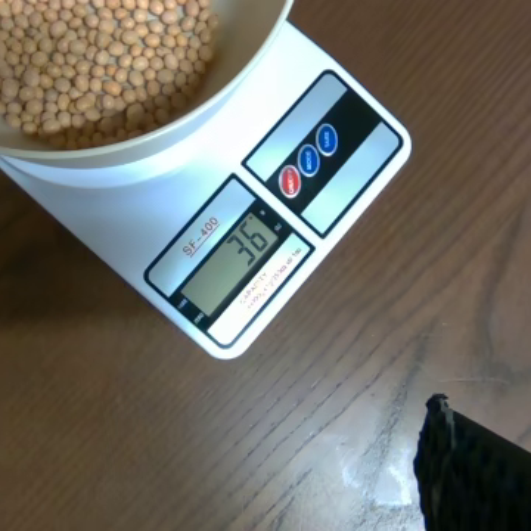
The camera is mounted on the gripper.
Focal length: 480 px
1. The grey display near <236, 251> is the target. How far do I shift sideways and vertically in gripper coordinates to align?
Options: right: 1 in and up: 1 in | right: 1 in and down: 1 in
right: 1 in and down: 1 in
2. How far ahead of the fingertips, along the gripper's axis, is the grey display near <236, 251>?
6 in.
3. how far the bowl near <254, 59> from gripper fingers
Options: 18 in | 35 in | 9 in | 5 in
5 in
